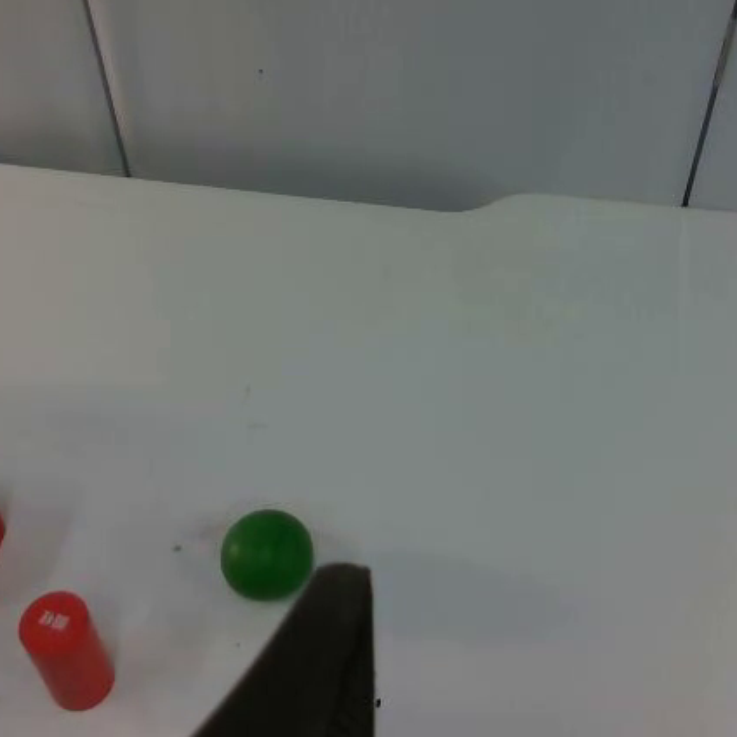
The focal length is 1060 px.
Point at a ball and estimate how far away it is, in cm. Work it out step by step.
Position in the image: (266, 557)
Edges: (221, 555), (313, 555)
Size in pixels = 313 - 221 = 92 px
True size ≈ 4.4 cm
Depth = focal length · true size / size in pixels = 1060 · 4.4 / 92 = 50.7 cm
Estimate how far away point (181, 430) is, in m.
0.598
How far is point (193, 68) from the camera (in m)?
0.706
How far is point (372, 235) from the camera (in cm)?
71.5
